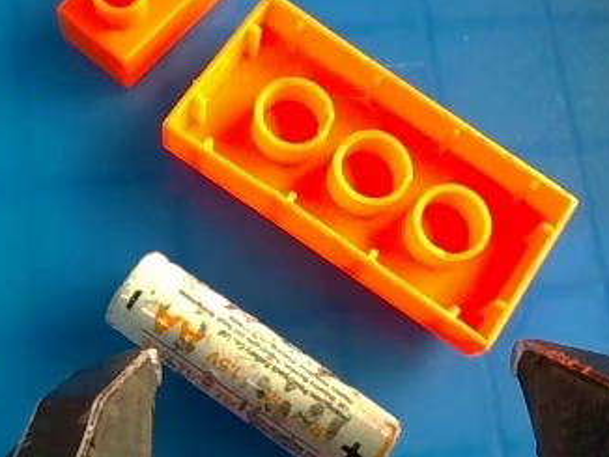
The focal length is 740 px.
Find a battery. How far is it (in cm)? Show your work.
Pixel: (268, 383)
Edges: (229, 407), (279, 335)
Size in the image = √((279 − 229)² + (407 − 335)²) = 88 px
Actual size ≈ 1.4 cm
Distance from the camera = focal length × actual size ÷ size in the image = 740 × 1.4 ÷ 88 = 11.8 cm
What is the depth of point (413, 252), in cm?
12.1
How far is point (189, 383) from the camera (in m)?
0.124
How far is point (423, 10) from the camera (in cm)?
14.1
